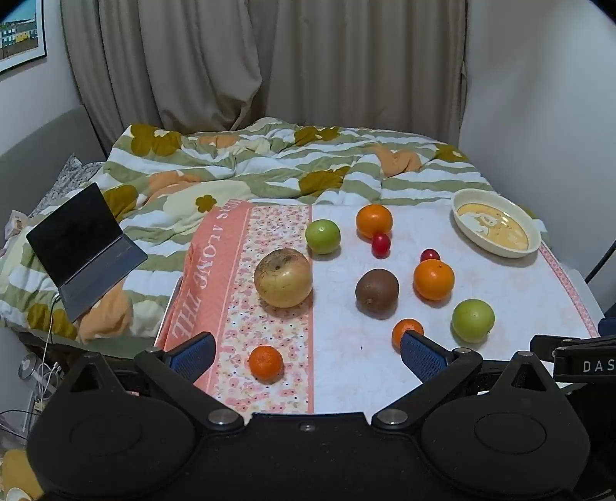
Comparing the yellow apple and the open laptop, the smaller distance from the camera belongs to the yellow apple.
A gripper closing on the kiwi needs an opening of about 5cm.
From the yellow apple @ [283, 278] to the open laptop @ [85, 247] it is 77cm.
